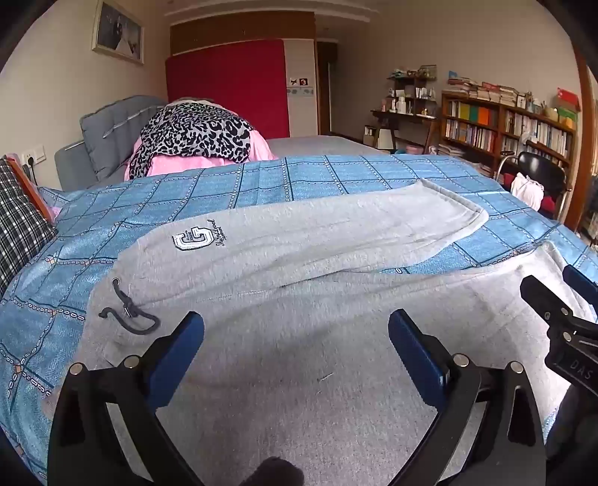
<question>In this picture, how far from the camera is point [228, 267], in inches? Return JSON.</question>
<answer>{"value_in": 11.0}</answer>
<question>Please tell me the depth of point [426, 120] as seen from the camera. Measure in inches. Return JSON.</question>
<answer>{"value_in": 81.7}</answer>
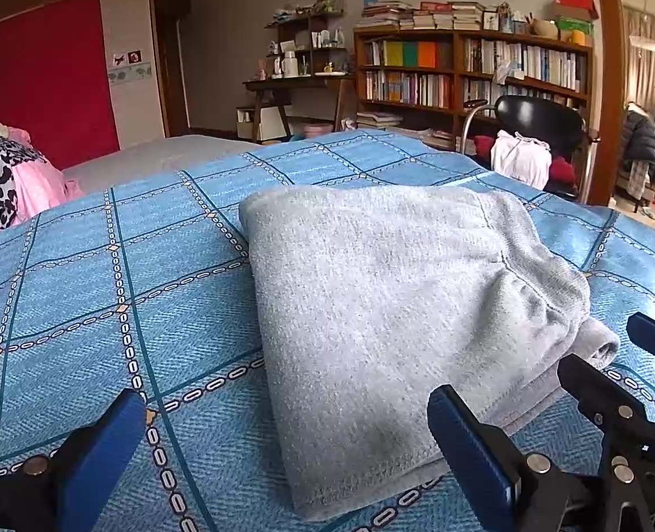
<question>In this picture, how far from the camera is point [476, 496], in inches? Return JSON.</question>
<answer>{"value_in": 2.7}</answer>
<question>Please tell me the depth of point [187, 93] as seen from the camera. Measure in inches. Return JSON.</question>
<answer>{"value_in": 185.5}</answer>
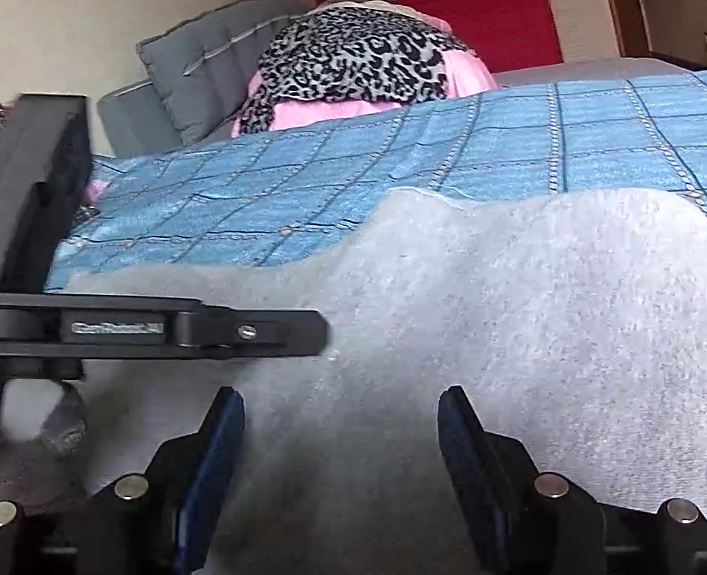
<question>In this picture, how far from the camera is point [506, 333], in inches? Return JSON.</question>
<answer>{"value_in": 7.3}</answer>
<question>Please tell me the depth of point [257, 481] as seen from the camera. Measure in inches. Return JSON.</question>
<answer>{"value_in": 6.3}</answer>
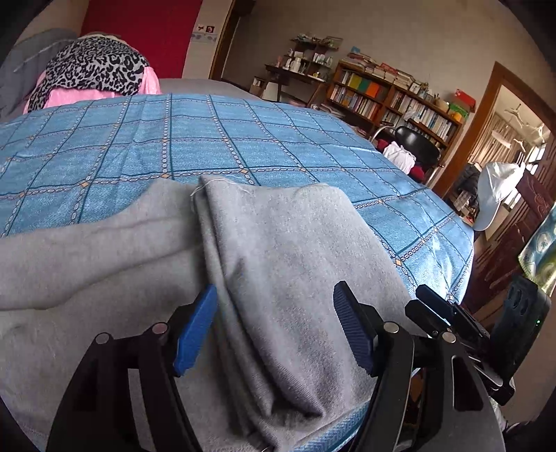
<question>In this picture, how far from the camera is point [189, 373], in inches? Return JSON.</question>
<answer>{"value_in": 4.2}</answer>
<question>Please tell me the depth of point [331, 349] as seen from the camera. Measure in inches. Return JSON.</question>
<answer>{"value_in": 5.4}</answer>
